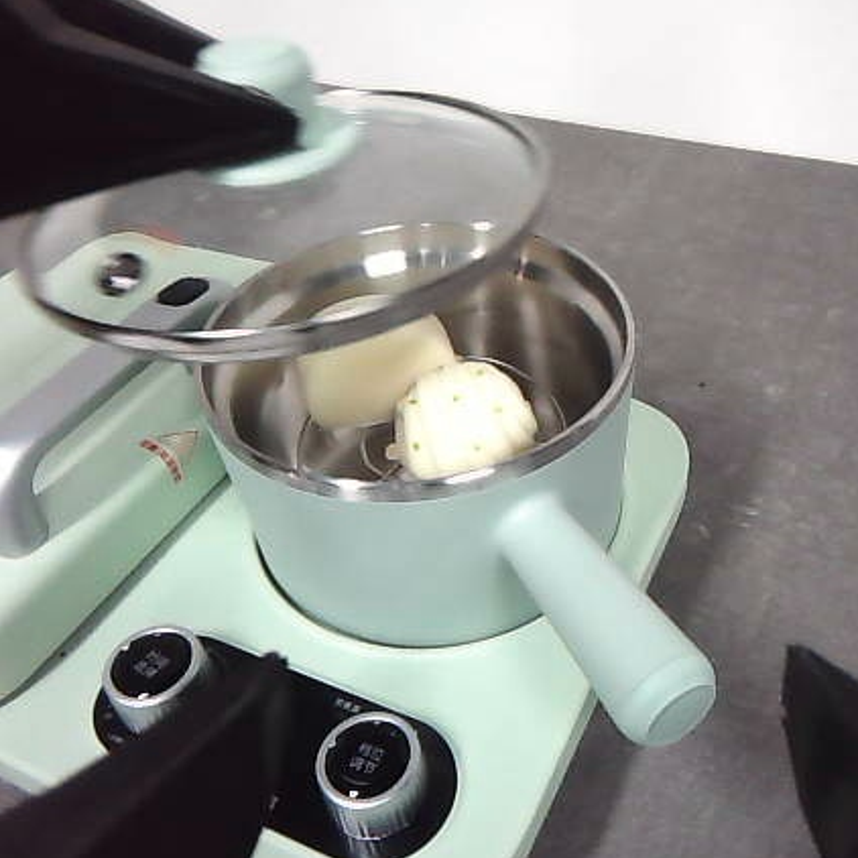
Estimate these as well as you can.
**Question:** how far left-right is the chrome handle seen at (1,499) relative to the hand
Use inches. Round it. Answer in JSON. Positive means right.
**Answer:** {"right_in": -7}

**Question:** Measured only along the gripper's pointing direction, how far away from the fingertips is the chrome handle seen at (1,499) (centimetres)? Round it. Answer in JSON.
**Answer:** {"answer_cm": 19}

